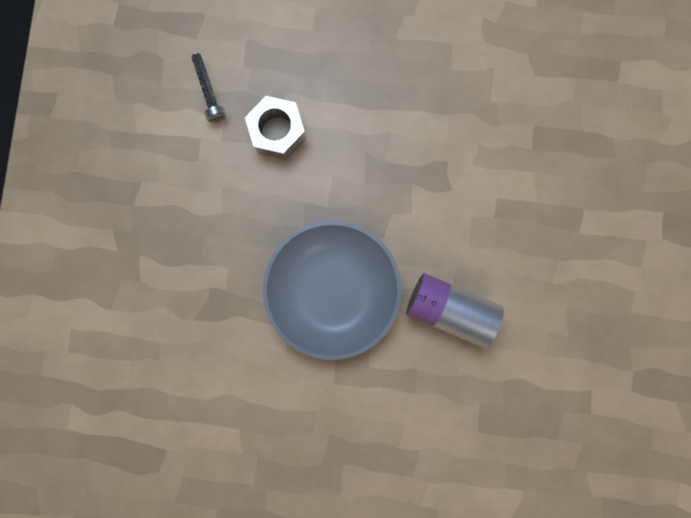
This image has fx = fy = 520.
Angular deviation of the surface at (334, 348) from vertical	40 degrees
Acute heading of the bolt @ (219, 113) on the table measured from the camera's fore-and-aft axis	17 degrees
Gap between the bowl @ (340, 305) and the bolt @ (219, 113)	4 inches
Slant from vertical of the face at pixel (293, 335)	40 degrees
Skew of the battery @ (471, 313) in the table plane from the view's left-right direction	23 degrees
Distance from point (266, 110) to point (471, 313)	8 inches
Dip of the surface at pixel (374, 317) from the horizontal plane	39 degrees
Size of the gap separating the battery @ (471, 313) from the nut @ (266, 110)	5 inches
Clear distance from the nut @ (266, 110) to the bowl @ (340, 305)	2 inches
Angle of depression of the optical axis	86 degrees
